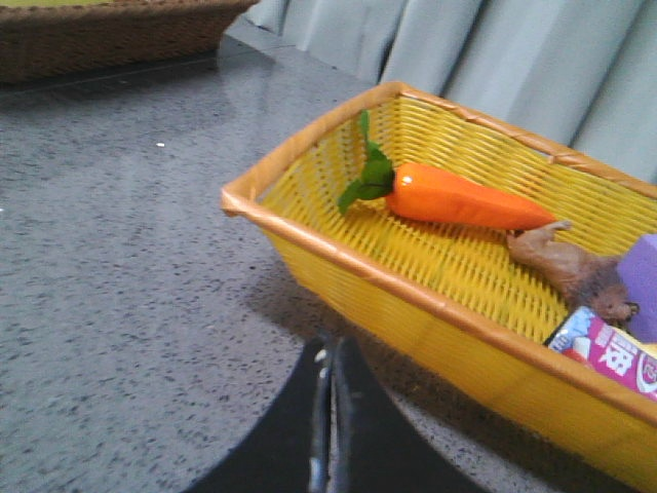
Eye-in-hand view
(1) Between the yellow basket at (339, 262) and the carrot at (467, 200), which is at greater depth?
Solution: That's the carrot.
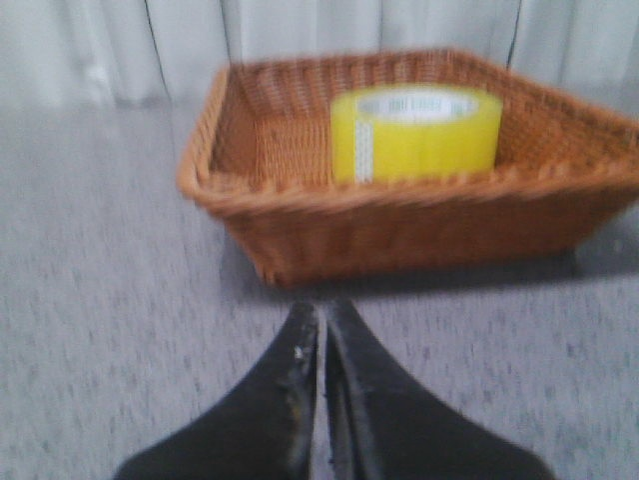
(2) Between the tape at (416, 133) and point (494, 83), which is at greater depth?
Solution: That's point (494, 83).
